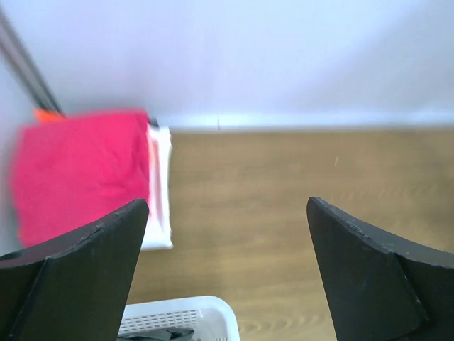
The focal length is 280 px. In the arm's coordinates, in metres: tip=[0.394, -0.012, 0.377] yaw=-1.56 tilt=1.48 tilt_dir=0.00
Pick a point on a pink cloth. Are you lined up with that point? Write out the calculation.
Pink cloth: at (79, 168)
Spot straight below the gripper: (213, 295)
Gap right in the image ~ -0.211 m
Gap up in the image ~ 0.176 m
Image right, in the arm's axes = (cos(yaw), sin(yaw)) = (cos(-1.56), sin(-1.56)) = (0.011, -1.000)
Image up, in the arm's axes = (-sin(yaw), cos(yaw)) = (1.000, 0.011)
Move = gap right * image right + gap up * image up = -0.211 * (0.011, -1.000) + 0.176 * (1.000, 0.011) = (0.174, 0.213) m
Target = tip + move = (0.394, -0.012) + (0.174, 0.213) = (0.568, 0.201) m
Distance to move = sqrt(0.174**2 + 0.213**2) = 0.275 m
Lined up (within 0.02 m)? 0.275 >= 0.02, so no
